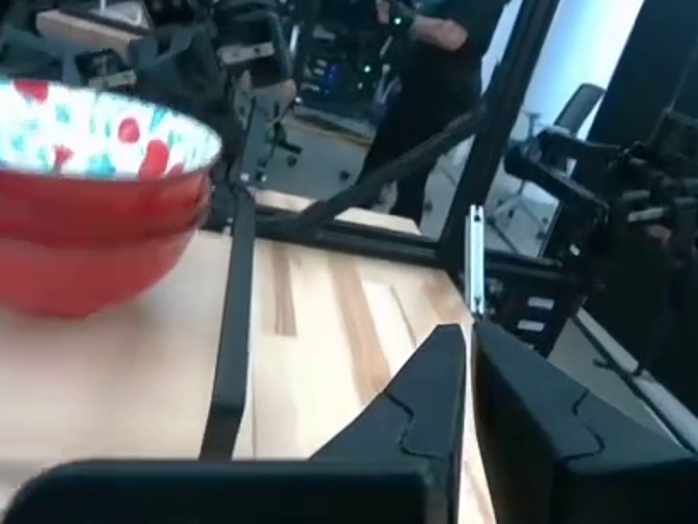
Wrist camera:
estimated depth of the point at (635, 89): 2469mm
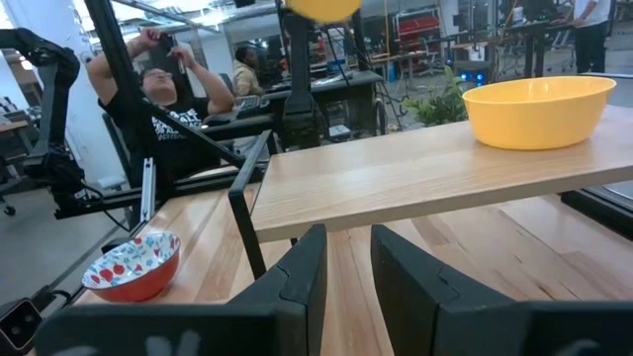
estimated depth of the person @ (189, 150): 831mm
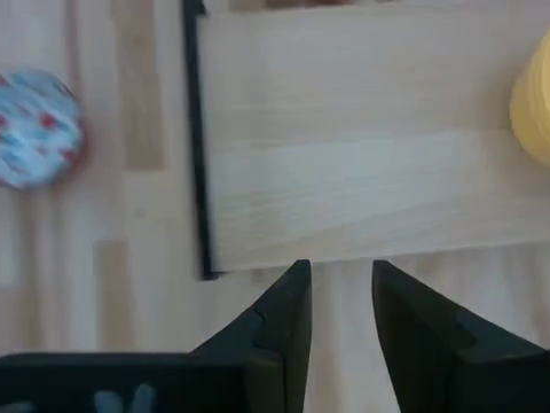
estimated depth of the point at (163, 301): 425mm
